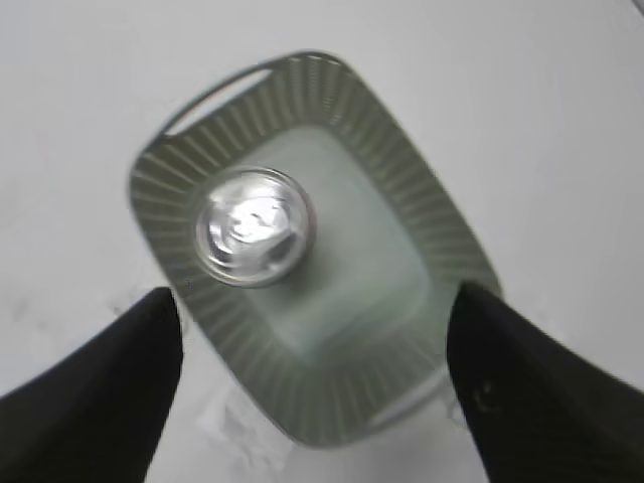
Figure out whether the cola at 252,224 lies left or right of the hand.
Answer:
left
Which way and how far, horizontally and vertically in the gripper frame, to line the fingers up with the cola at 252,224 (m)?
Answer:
left by 0.029 m, then down by 0.021 m
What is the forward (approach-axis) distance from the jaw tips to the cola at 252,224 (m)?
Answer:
roughly 0.106 m
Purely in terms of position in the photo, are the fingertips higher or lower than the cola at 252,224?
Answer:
lower
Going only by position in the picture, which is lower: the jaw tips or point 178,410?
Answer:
point 178,410
